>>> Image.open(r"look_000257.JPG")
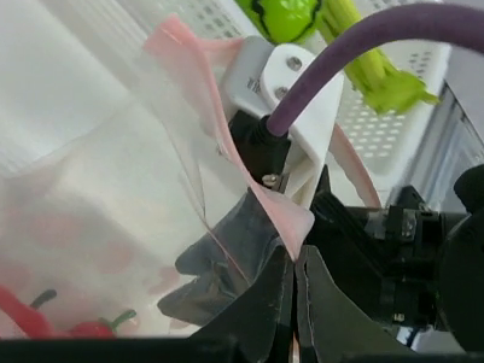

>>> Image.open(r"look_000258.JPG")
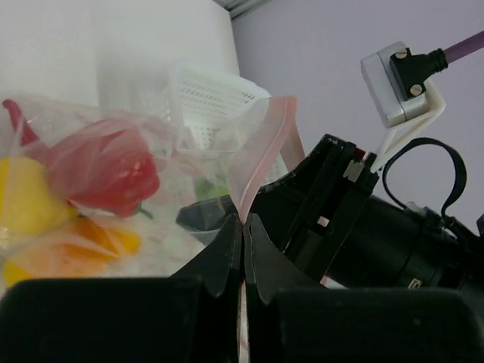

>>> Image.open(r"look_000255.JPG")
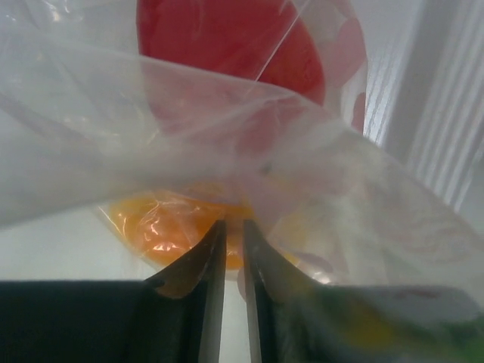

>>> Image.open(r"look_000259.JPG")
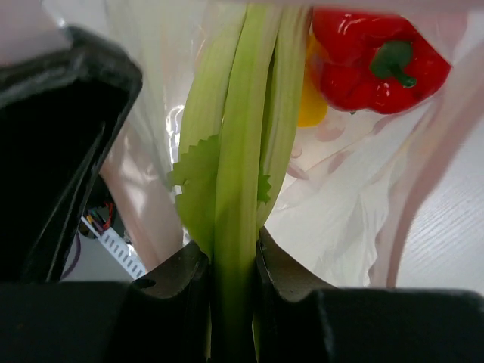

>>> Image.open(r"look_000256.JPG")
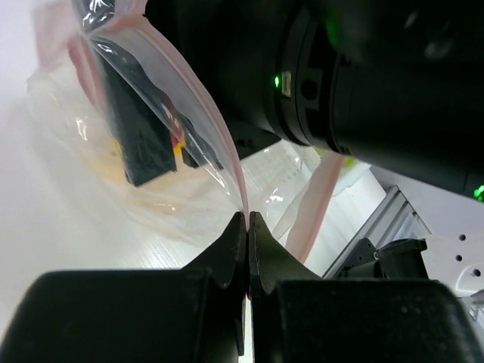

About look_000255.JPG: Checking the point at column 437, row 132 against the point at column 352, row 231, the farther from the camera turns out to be the point at column 352, row 231.
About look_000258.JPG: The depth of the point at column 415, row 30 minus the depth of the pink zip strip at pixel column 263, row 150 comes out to 40.7cm.
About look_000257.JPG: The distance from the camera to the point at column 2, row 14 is 32.3cm.
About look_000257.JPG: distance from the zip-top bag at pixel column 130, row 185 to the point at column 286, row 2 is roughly 18.8cm
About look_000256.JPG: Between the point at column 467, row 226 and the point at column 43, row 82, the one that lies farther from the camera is the point at column 467, row 226.
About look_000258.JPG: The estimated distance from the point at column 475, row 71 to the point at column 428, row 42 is 9.2cm.
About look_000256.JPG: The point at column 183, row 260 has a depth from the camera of 34.0cm.
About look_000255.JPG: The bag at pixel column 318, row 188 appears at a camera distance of 19.5cm.
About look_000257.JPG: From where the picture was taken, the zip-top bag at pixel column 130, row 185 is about 35.5cm away.
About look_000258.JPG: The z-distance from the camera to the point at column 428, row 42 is 55.8cm.
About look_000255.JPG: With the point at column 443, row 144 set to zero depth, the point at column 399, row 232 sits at 3.2cm.
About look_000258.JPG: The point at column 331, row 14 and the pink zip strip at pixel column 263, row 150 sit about 61.2cm from each other.
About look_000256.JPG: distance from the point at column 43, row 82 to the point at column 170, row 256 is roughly 24.5cm
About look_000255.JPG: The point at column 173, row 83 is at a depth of 17.7cm.
